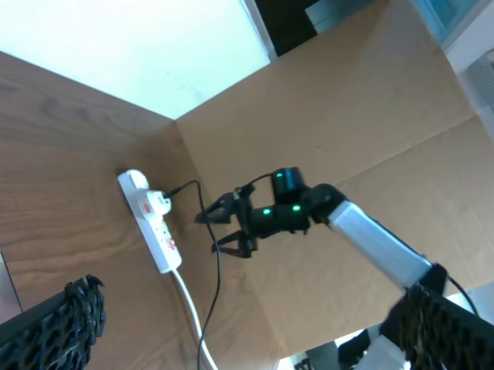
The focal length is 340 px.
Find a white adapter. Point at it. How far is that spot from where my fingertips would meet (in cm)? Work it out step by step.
Where the fingertips would meet: at (249, 303), depth ≈ 9.5 cm
White adapter: at (149, 205), depth ≈ 61.0 cm
Forward = object depth - fingertip depth = 61.0 - 9.5 = 51.5 cm
Right of the fingertips ≈ -18.8 cm
Down from the fingertips ≈ 0.3 cm
Straight-line distance = √(forward² + right² + down²) = √(51.5² + (-18.8)² + 0.3²) = 54.8 cm
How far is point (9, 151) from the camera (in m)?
0.437
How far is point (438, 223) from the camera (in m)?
0.893
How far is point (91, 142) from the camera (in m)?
0.614
